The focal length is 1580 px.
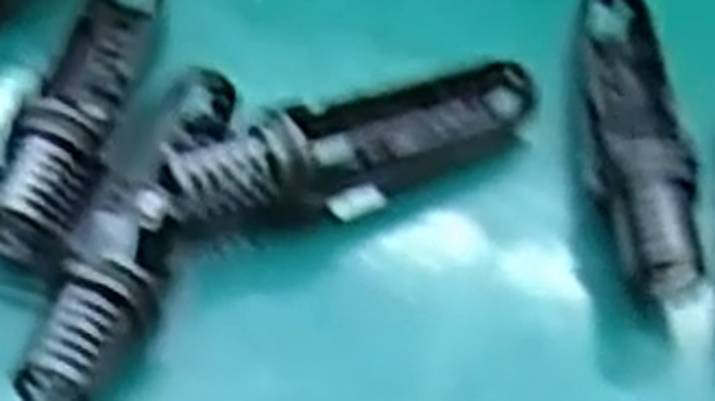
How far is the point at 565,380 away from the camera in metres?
0.446

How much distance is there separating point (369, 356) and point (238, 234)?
59 mm

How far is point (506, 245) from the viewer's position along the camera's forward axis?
47.7 centimetres

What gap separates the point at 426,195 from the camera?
0.493m

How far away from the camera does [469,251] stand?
0.473 metres

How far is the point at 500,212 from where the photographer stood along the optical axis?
1.607 feet

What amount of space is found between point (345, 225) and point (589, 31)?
110 mm

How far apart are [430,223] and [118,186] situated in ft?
0.325

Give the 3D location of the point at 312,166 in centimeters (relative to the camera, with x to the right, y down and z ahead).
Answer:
(-1.3, -1.0, 45.7)

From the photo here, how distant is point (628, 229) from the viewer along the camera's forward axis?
0.452 meters

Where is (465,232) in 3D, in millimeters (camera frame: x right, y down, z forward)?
(33, 10, 480)

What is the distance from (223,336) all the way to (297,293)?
0.026 metres

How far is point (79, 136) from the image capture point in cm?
45.6

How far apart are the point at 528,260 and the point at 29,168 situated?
150mm

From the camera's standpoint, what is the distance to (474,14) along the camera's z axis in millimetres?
545

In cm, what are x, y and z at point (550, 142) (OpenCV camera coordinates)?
(6.2, -1.9, 51.4)

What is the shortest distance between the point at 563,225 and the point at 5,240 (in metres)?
0.173

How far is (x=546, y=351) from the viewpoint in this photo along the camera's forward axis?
450mm
